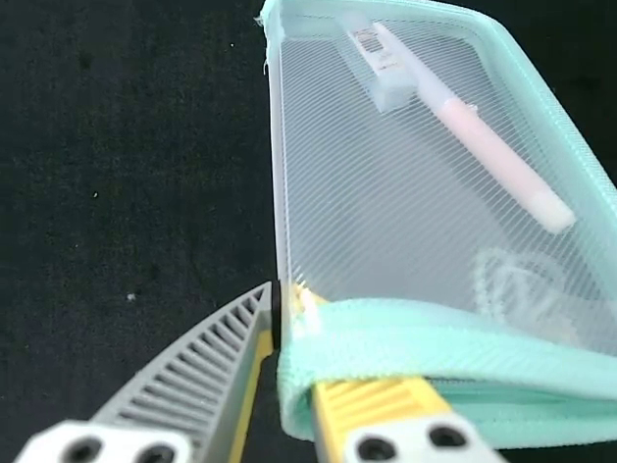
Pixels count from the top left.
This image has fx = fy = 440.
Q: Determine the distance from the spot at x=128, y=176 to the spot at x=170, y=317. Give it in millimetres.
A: Somewhere around 80 mm.
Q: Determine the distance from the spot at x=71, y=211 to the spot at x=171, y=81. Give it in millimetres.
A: Somewhere around 89 mm.
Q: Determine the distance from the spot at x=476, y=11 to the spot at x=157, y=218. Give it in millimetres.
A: Somewhere around 207 mm.
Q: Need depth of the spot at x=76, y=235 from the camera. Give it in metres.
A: Around 0.241 m.
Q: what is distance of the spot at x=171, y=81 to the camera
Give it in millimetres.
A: Looks like 239 mm.
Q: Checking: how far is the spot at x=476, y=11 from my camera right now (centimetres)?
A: Estimated at 24.3 cm.
